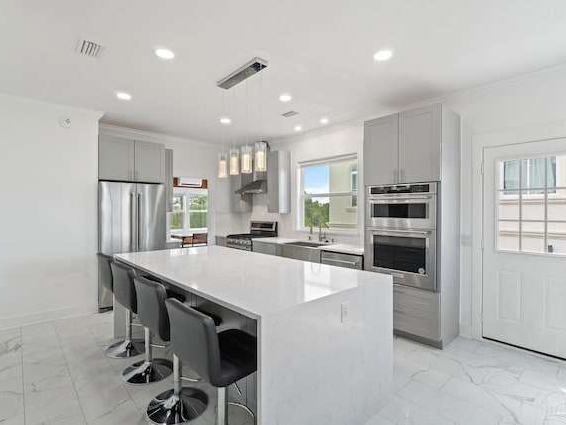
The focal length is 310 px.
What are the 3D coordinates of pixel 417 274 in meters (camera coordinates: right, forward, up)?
(1.40, 3.27, -0.64)

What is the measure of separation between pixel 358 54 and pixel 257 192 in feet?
11.2

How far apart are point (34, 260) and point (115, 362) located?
6.22ft

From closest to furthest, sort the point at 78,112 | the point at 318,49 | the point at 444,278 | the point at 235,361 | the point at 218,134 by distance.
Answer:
the point at 235,361 < the point at 318,49 < the point at 444,278 < the point at 78,112 < the point at 218,134

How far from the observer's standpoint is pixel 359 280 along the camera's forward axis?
6.98ft

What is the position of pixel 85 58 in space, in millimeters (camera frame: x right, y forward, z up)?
(-1703, 2649, 1326)

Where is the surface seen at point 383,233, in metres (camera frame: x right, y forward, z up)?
(1.14, 3.55, -0.24)

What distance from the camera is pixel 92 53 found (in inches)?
101

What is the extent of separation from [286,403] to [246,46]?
2.46m

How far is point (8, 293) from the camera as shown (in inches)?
139

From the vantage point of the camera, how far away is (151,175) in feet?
15.4

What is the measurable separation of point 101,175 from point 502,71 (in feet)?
15.7

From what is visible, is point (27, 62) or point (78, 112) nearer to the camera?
point (27, 62)

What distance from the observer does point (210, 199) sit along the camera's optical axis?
20.2 ft

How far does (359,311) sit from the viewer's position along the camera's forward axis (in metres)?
1.96

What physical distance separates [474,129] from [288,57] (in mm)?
2179

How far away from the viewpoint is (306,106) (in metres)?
3.89

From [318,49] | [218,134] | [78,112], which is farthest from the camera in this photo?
[218,134]

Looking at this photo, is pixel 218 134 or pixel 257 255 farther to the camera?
pixel 218 134

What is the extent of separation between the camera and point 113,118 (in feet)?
14.4

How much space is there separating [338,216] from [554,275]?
8.63 ft

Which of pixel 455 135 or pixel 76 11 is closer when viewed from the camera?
pixel 76 11

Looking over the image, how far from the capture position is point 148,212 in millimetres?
4508
